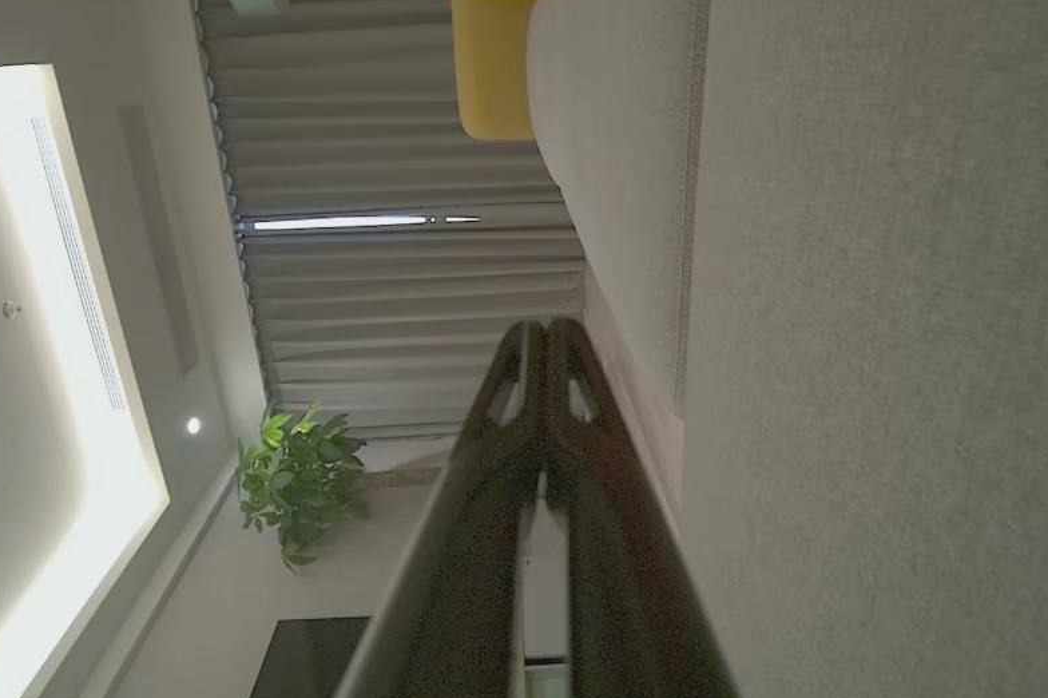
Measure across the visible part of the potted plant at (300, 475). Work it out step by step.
Physical size ≈ 71.1 cm
Opposite edges: (297, 422), (306, 563)
Size in the image = sqrt((306 - 297)^2 + (563 - 422)^2) = 141 px
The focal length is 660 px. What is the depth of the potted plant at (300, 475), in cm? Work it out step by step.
Distance from the camera = focal length * physical size / size in the image = 660 * 71.1 / 141 = 332.8 cm
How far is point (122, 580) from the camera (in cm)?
300.2
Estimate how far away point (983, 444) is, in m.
0.15
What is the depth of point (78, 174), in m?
2.81
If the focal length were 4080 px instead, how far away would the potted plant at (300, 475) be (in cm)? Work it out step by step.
Distance from the camera = focal length * physical size / size in the image = 4080 * 71.1 / 141 = 2057.4 cm
